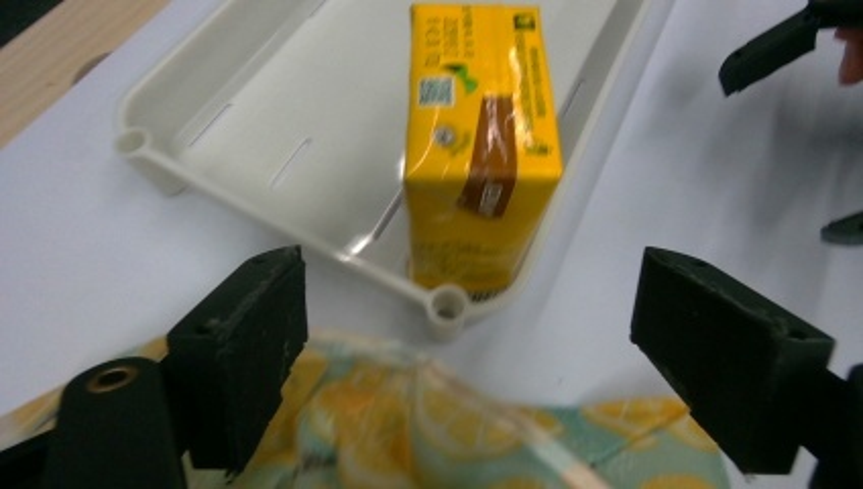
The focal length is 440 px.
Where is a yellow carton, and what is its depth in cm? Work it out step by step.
Location: (483, 168)
Opposite edges: (408, 146), (559, 151)
Size in the image = √((559 - 408)² + (151 - 146)²) = 151 px
Physical size ≈ 3.9 cm
Depth = focal length · physical size / size in the image = 440 · 3.9 / 151 = 11.4 cm
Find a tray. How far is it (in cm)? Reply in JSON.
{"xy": [261, 121], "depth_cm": 25.4}
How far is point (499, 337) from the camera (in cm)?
20.4
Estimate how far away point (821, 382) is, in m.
0.064
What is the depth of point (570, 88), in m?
0.266
